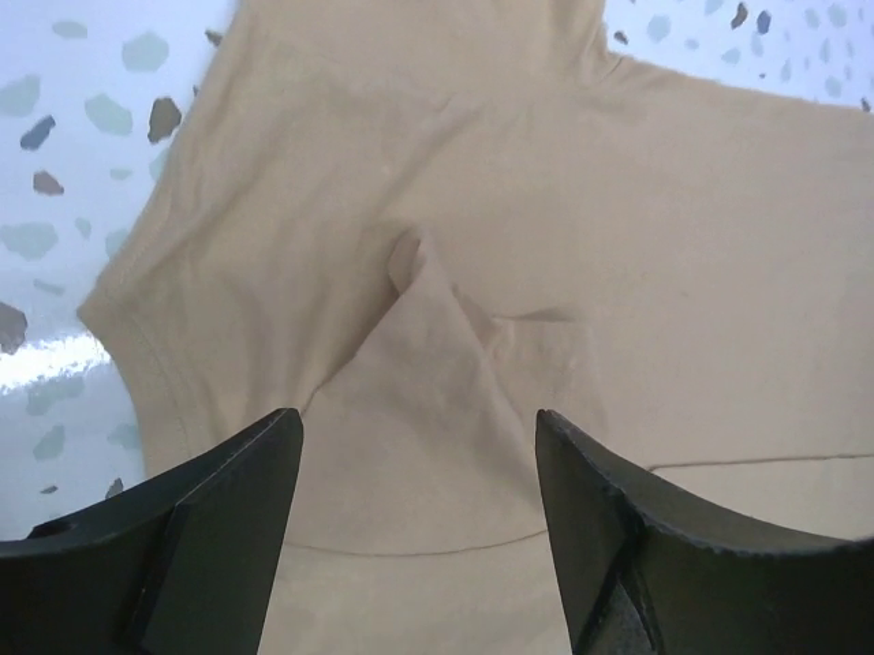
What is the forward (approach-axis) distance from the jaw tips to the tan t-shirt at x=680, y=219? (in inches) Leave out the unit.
7.6
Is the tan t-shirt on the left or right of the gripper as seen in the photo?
right
